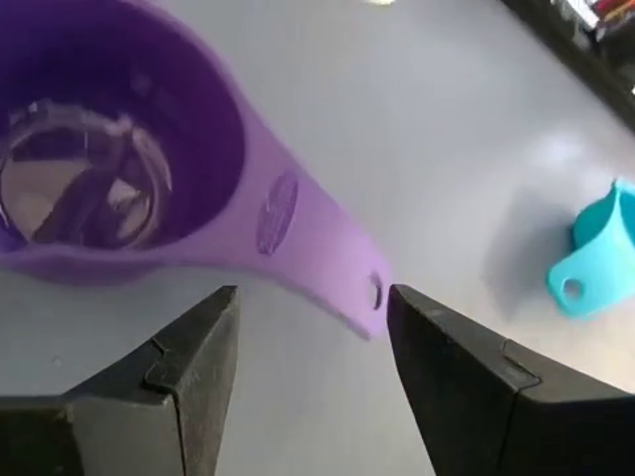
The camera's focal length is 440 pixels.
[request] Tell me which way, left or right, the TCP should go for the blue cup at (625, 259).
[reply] It's right for the blue cup at (625, 259).
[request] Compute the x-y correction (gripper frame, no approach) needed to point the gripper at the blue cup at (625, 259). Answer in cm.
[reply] It's 16.2 centimeters right and 3.0 centimeters down.
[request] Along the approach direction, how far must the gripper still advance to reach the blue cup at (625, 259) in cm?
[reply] Looks like 10.4 centimeters.
